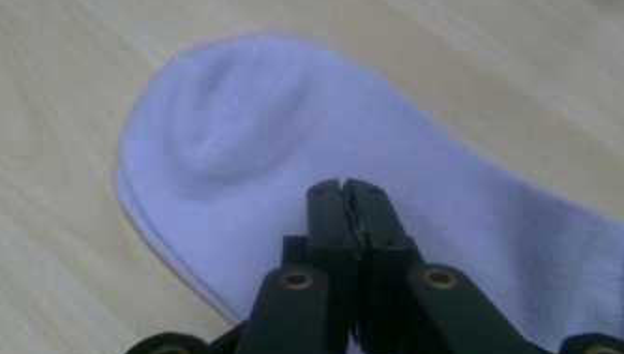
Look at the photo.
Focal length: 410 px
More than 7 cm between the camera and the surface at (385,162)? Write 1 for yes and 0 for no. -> 1
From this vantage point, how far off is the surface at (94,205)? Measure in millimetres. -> Around 124 mm
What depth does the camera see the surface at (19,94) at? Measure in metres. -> Around 0.139 m
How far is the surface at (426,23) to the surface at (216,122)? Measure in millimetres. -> Around 90 mm
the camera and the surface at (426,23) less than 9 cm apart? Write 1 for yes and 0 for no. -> 0
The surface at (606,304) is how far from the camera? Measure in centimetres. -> Around 10.2 cm
